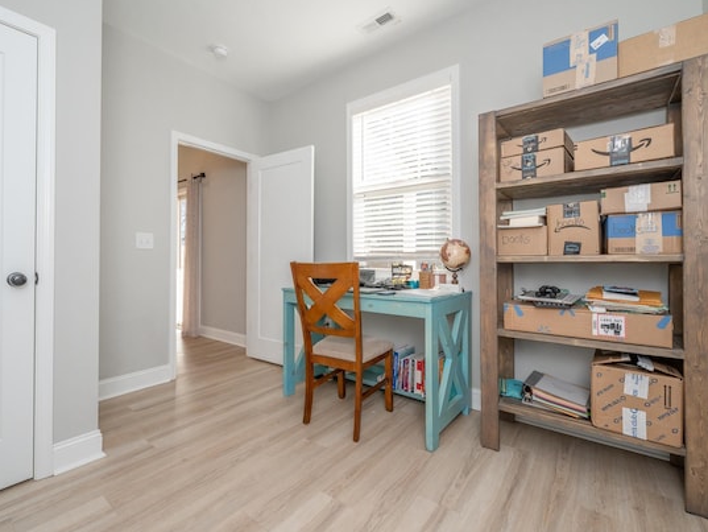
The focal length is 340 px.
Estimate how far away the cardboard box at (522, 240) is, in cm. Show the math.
Edges: (497, 240), (547, 240)
Actual size ≈ 26.0 cm
Size in the image = 547 − 497 = 50 px
Depth = focal length × actual size ÷ size in the image = 340 × 26.0 ÷ 50 = 176.8 cm
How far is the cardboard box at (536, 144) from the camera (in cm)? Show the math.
Edges: (499, 145), (572, 140)
Actual size ≈ 36.8 cm
Size in the image = √((572 − 499)² + (145 − 140)²) = 73 px
Depth = focal length × actual size ÷ size in the image = 340 × 36.8 ÷ 73 = 171.4 cm
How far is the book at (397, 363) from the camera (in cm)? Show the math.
Edges: (412, 345), (394, 388)
Actual size ≈ 32.2 cm
Size in the image = √((412 − 394)² + (388 − 345)²) = 47 px
Depth = focal length × actual size ÷ size in the image = 340 × 32.2 ÷ 47 = 232.9 cm
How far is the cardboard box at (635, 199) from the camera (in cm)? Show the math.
Edges: (599, 201), (682, 194)
Actual size ≈ 35.2 cm
Size in the image = √((682 − 599)² + (201 − 194)²) = 83 px
Depth = focal length × actual size ÷ size in the image = 340 × 35.2 ÷ 83 = 144.2 cm
